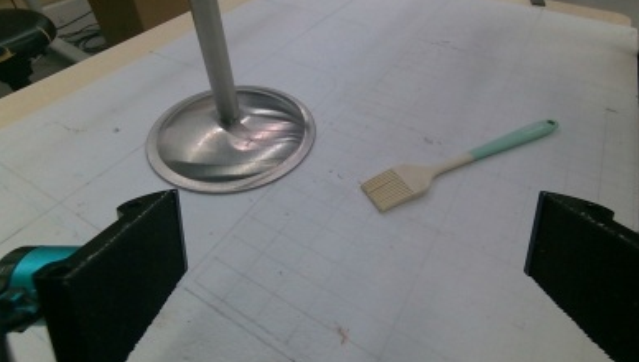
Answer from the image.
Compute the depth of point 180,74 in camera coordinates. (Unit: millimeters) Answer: Approximately 394 millimeters
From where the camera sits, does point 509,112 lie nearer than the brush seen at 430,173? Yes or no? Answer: No
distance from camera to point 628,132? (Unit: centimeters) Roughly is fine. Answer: Approximately 33 centimeters
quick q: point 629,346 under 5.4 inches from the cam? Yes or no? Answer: Yes
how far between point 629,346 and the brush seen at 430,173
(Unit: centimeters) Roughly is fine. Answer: Approximately 23 centimeters
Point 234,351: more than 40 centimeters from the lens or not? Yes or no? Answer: No
